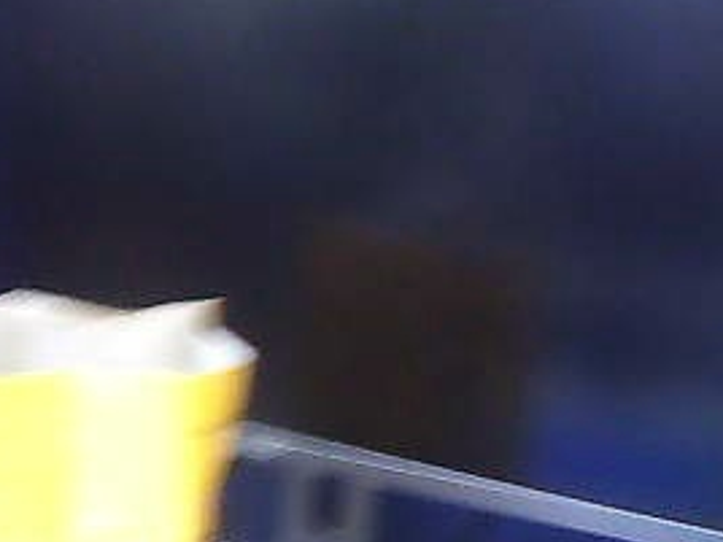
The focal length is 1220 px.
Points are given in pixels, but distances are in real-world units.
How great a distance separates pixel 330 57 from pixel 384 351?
0.161m

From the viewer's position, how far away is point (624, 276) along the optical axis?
0.613 m

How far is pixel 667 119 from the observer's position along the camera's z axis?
591mm

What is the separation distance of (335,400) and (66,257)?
19.0cm

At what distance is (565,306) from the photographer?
0.628m

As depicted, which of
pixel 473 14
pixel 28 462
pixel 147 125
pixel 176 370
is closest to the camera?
pixel 28 462

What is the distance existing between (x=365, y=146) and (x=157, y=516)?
26.7cm

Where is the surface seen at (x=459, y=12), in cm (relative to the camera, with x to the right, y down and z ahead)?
(5.0, -13.1, 62.7)

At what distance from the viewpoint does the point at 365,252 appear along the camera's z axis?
0.671 meters

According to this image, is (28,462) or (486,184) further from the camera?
(486,184)

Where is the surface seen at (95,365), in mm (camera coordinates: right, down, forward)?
(-119, 43, 562)

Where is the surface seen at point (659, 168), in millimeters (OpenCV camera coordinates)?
(146, -51, 596)

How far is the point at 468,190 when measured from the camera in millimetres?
640

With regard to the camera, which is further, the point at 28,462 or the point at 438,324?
the point at 438,324

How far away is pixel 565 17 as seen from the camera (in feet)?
1.982

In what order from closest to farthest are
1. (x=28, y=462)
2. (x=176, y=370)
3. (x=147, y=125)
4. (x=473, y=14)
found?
(x=28, y=462) → (x=176, y=370) → (x=473, y=14) → (x=147, y=125)

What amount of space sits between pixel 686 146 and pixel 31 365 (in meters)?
0.322

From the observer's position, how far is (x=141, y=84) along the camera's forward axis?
71.3 centimetres

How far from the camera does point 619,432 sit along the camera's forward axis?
62.8cm

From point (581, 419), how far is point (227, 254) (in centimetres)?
22.2

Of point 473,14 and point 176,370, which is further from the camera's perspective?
point 473,14

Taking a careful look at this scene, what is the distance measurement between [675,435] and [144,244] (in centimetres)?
32.4

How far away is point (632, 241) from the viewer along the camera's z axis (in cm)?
60.8
